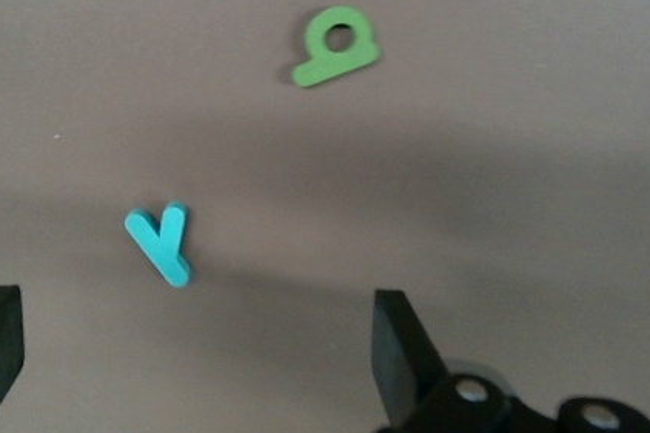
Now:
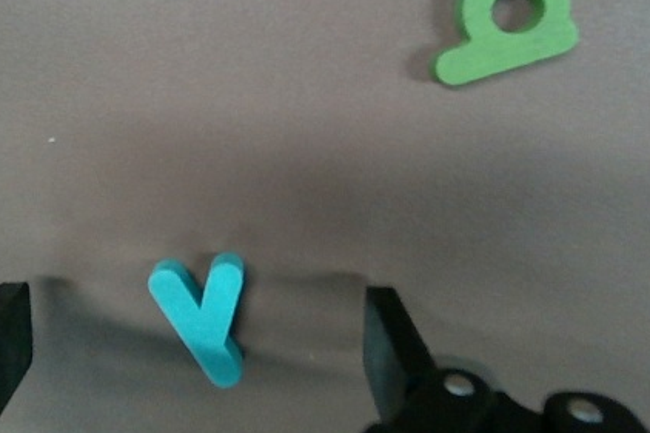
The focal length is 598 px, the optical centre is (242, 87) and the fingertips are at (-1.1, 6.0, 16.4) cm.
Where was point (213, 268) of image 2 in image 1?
[165, 211]
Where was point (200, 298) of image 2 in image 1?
[159, 231]
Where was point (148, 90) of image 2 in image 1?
[117, 100]
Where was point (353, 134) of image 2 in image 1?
[247, 121]
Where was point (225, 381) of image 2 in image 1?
[178, 283]
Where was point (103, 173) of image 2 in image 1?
[91, 155]
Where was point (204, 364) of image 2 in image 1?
[164, 273]
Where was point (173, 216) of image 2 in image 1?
[138, 179]
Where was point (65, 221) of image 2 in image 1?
[68, 187]
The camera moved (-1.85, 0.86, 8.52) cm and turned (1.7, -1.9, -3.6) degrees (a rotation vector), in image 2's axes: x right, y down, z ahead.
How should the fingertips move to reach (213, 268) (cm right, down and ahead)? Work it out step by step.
Same point in image 1: (165, 211)
Lens distortion: small
Corrected for the turn = (165, 211) rotated by (-1.7, 1.9, 3.6) degrees = (176, 225)
Disparity in y = 225 - 268 = -43 px
Pixels from centre = 225 - 87 = 138 px
Depth = (focal length × move down - pixels from centre × move ahead) / disparity = (598 × 0.86 - 138 × 8.52) / (-43) = (514.28 - 1175.76) / (-43) = -661.48 / (-43) = 15.4 cm
Right of the camera = (x - centre x) × depth / focal length = (213 - 242) × 15.4 / 598 = -0.7 cm
Down from the camera = (y - centre y) × depth / focal length = (268 - 87) × 15.4 / 598 = 4.7 cm
Offset = (right, down, depth) - fingertips = (-0.7, 4.7, 15.4) - (-1.1, 6.0, 16.4) = (0.4, -1.3, -1.0) cm
Would the fingertips close on that exact spot? maybe
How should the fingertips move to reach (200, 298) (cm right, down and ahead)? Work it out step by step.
Same point in image 1: (159, 231)
Lens distortion: small
Corrected for the turn = (159, 231) rotated by (-1.7, 1.9, 3.6) degrees = (169, 244)
Disparity in y = 244 - 298 = -54 px
Pixels from centre = 244 - 87 = 157 px
Depth = (focal length × move down - pixels from centre × move ahead) / disparity = (598 × 0.86 - 157 × 8.52) / (-54) = (514.28 - 1337.64) / (-54) = -823.36 / (-54) = 15.2 cm
Right of the camera = (x - centre x) × depth / focal length = (200 - 242) × 15.2 / 598 = -1.1 cm
Down from the camera = (y - centre y) × depth / focal length = (298 - 87) × 15.2 / 598 = 5.4 cm
Offset = (right, down, depth) - fingertips = (-1.1, 5.4, 15.2) - (-1.1, 6.0, 16.4) = (0.0, -0.6, -1.2) cm
Would the fingertips close on that exact spot? yes
